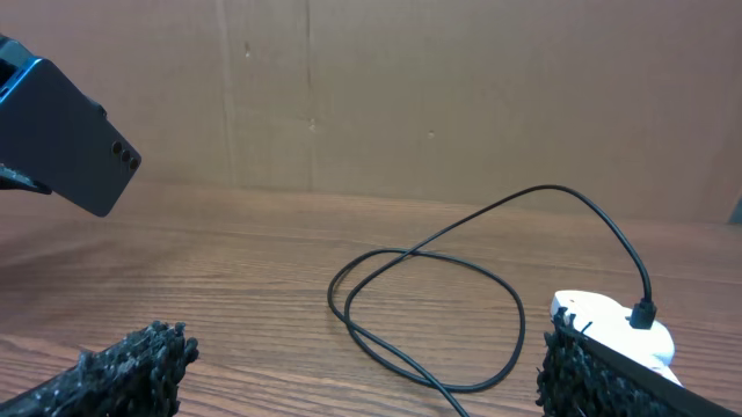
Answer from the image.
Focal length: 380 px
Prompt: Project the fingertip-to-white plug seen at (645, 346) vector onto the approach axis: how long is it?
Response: 13.5cm

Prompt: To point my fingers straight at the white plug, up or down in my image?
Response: down

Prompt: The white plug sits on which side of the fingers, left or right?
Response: right

